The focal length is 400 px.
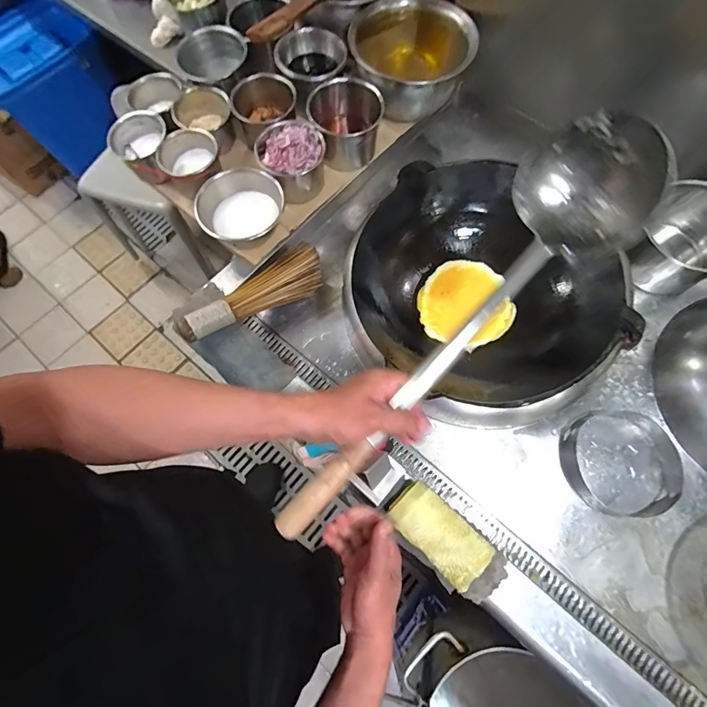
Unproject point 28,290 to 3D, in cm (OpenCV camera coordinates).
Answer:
(-135.0, -26.2, 165.3)

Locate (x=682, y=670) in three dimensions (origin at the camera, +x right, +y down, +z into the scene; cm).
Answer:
(51.5, 49.6, 62.2)

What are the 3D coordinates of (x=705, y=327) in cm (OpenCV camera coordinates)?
(66.3, -4.9, 74.8)

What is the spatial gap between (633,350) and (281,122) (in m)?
0.849

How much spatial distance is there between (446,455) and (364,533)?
27.1cm

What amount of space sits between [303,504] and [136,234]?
1.696 metres

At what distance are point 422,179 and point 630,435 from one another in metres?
0.613

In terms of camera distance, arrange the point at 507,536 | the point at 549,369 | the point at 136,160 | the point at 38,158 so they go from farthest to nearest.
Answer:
the point at 38,158, the point at 136,160, the point at 507,536, the point at 549,369

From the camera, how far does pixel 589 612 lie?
65.0 centimetres

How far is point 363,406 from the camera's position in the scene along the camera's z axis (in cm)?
38.8

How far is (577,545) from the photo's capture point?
2.239 feet

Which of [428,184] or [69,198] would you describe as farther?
[69,198]

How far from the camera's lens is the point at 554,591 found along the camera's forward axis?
661mm

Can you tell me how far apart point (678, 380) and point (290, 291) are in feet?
2.513

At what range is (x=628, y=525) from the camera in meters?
0.684

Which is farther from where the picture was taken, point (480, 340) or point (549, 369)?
point (480, 340)

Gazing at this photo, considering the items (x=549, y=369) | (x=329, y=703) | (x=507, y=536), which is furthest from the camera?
(x=507, y=536)

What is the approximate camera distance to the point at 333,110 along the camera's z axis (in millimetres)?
868

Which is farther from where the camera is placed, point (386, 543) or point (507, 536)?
point (507, 536)

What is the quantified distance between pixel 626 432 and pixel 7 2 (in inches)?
83.68

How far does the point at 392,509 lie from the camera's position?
0.624 m

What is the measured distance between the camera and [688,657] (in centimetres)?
62.3

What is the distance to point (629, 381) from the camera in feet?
2.534
